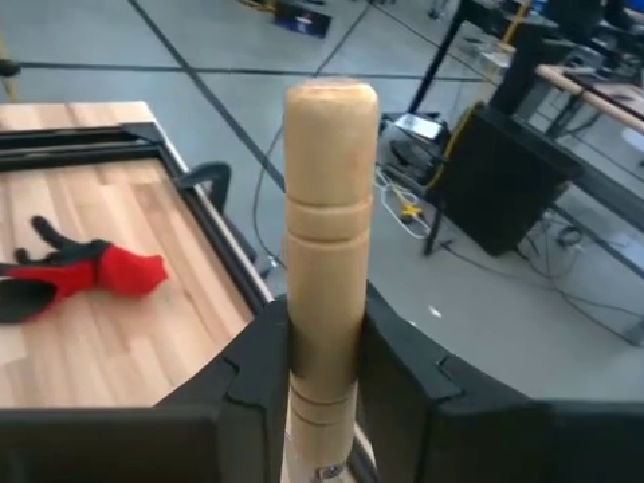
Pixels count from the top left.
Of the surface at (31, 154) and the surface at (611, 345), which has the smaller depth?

surface at (31, 154)

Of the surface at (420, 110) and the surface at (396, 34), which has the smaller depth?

surface at (420, 110)

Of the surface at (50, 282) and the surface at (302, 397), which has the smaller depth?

surface at (302, 397)

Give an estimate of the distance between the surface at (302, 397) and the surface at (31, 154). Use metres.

0.68

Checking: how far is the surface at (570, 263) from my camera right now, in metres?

2.73

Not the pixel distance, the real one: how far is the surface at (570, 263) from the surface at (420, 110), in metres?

1.56

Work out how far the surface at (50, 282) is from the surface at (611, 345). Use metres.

2.55

